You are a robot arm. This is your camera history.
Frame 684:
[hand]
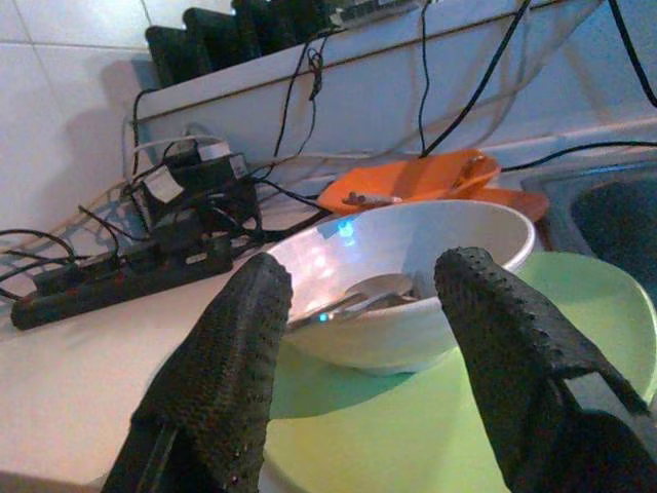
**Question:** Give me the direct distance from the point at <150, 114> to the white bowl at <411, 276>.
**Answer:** 641 millimetres

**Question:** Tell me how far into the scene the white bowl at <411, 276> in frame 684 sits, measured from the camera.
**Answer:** 279 millimetres

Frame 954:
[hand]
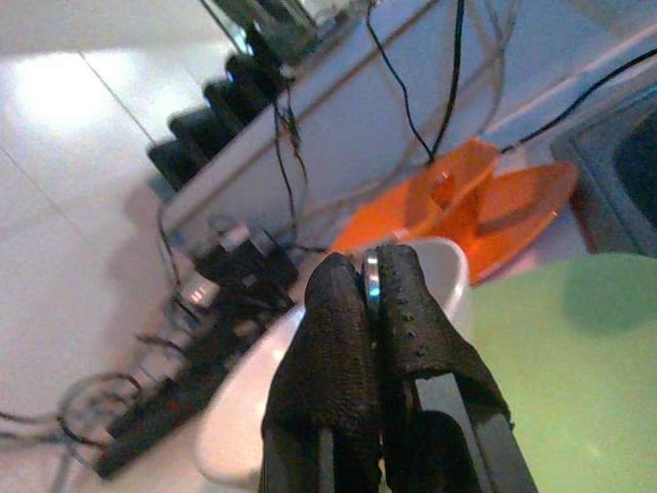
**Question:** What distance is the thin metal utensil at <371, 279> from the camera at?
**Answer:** 84 millimetres

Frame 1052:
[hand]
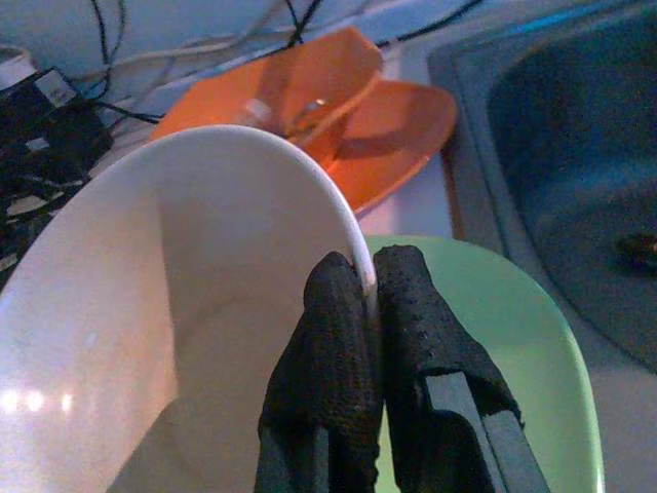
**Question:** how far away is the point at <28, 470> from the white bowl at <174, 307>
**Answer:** 67 millimetres

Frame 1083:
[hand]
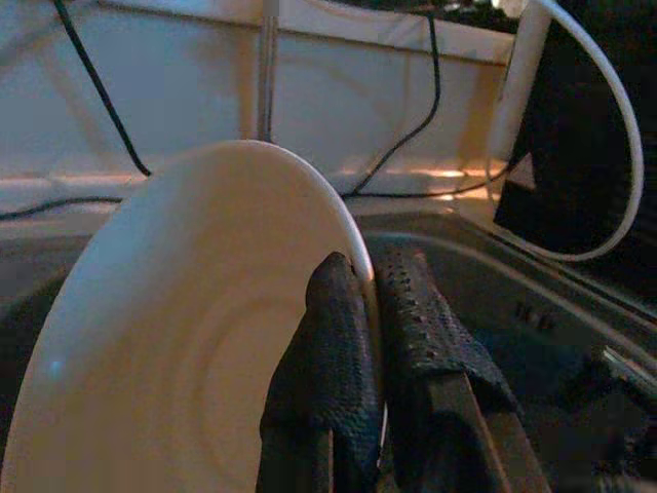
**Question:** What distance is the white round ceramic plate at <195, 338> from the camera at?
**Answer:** 166 millimetres

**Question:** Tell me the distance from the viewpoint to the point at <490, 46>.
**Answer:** 533 millimetres

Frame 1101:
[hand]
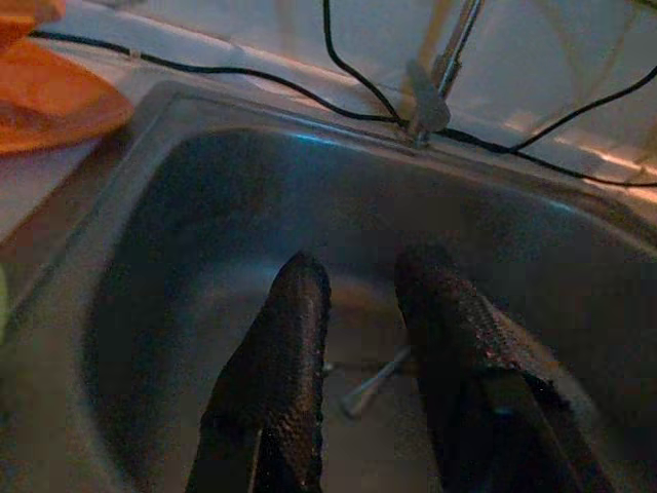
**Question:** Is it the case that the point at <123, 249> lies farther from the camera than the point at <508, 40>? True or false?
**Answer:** false

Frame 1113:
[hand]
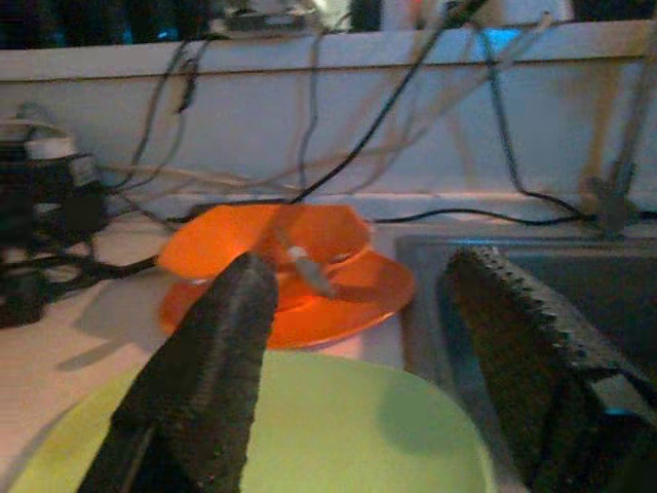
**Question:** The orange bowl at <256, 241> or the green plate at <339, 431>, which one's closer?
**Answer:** the green plate

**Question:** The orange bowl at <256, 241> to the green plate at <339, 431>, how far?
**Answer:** 249 millimetres

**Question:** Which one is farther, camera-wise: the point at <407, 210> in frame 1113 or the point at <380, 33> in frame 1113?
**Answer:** the point at <407, 210> in frame 1113

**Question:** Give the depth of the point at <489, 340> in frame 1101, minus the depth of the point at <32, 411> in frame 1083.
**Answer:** -84 millimetres

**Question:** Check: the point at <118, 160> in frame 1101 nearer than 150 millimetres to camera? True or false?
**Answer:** false

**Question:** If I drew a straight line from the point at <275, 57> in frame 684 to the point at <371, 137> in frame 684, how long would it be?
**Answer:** 185 millimetres

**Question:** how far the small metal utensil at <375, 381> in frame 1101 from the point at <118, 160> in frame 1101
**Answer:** 289 millimetres

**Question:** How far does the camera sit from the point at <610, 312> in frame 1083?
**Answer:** 393 millimetres

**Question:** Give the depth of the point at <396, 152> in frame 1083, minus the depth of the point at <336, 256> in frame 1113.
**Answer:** 186 millimetres

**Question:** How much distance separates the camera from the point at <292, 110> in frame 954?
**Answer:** 568 millimetres

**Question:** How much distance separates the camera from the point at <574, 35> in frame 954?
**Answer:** 444 millimetres

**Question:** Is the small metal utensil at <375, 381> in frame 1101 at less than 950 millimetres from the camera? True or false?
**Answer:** true

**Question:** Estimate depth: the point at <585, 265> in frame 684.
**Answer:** 264 millimetres

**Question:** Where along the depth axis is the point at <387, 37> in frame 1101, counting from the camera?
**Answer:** 435 millimetres

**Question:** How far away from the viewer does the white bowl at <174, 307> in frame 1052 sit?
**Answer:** 165 millimetres

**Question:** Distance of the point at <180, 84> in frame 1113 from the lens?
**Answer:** 526 millimetres

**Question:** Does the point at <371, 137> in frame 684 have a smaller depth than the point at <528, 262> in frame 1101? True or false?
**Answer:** false

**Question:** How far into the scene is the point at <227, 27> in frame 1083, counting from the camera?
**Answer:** 415 millimetres

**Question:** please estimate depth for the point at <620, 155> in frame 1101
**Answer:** 554 millimetres

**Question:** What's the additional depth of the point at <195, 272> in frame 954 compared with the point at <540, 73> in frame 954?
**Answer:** 171 millimetres

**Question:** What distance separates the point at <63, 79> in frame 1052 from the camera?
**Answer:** 489 millimetres

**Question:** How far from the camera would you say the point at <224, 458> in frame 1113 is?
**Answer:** 65 millimetres

